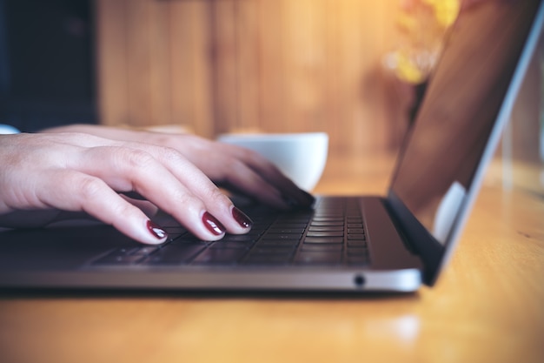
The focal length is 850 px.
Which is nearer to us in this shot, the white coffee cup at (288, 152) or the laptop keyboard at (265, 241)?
the laptop keyboard
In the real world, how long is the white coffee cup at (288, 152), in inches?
3.6 in
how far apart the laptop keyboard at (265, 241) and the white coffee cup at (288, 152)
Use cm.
32.4 cm
